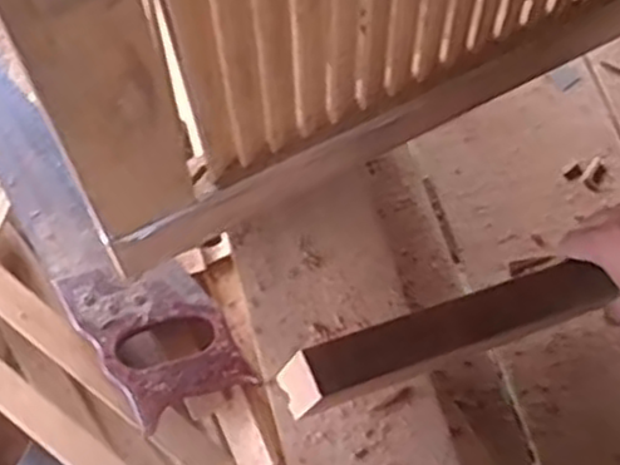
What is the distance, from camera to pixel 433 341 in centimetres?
61.1

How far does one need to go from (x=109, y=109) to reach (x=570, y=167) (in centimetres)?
48.9

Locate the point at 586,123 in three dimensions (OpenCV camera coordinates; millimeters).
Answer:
(269, -105, 860)

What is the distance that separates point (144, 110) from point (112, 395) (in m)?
0.29

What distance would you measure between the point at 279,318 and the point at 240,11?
24.8 cm

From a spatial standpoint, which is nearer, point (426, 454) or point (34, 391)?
point (426, 454)

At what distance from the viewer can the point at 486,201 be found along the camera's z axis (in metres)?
0.83

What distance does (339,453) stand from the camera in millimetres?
642

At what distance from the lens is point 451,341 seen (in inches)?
24.29

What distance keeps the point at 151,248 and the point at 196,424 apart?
0.539 ft

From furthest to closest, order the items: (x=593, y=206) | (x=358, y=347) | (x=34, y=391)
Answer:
(x=593, y=206) → (x=34, y=391) → (x=358, y=347)

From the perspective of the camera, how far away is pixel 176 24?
51.2 cm

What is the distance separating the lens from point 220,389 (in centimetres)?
70.4

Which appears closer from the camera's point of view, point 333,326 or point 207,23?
point 207,23

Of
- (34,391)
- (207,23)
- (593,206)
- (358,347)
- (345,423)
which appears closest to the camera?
(207,23)

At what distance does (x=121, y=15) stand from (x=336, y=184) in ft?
0.92

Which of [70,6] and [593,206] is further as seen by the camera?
[593,206]

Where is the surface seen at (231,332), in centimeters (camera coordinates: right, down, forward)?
(-6.7, 8.7, 74.7)

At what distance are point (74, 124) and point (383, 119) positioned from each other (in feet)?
0.89

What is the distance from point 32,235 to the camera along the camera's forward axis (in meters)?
0.77

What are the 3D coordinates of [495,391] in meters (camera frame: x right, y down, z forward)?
(0.165, 0.142, 0.764)

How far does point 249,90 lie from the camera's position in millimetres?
596

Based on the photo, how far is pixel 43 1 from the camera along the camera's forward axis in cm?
43.3
